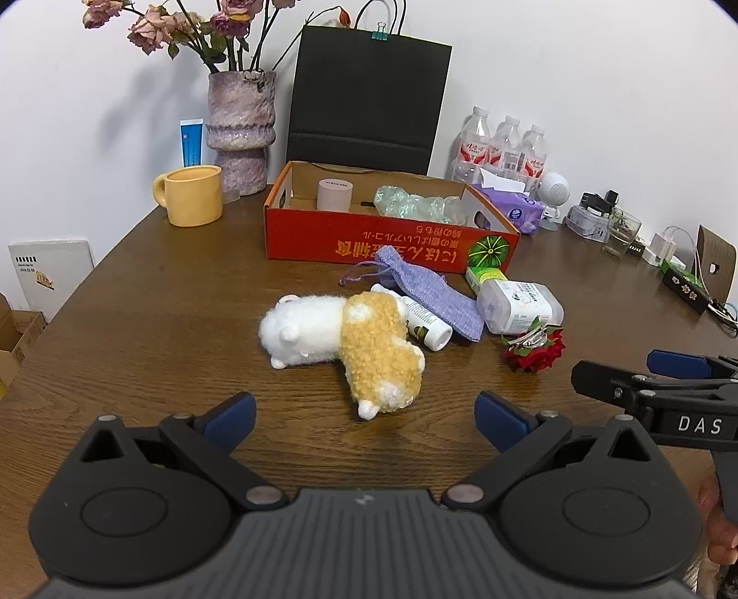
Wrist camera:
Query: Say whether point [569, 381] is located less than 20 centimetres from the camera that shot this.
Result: no
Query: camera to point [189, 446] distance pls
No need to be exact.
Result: 7 centimetres
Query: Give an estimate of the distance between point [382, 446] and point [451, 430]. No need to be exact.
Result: 6 centimetres
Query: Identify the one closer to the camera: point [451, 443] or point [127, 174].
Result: point [451, 443]
